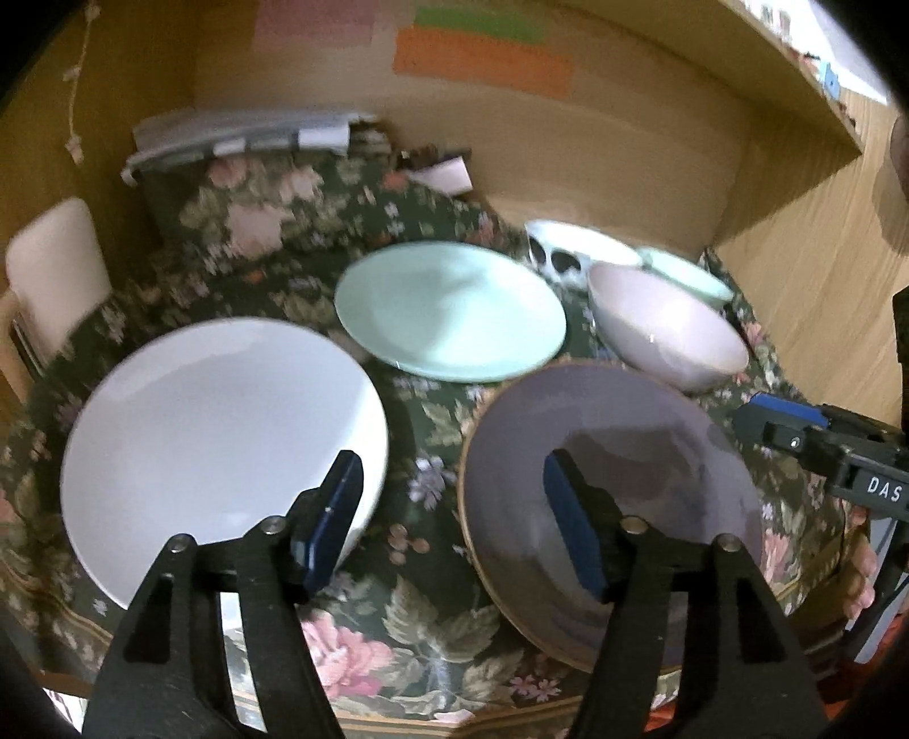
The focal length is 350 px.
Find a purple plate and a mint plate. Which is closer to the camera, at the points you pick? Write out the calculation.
Purple plate: at (614, 455), depth ≈ 18.5 cm
Mint plate: at (448, 310), depth ≈ 27.6 cm
Depths: 18.5 < 27.6
Answer: purple plate
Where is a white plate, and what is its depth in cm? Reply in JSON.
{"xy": [216, 431], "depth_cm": 16.0}
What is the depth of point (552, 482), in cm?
10.2
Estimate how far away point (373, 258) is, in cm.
29.2
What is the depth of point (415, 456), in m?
0.17
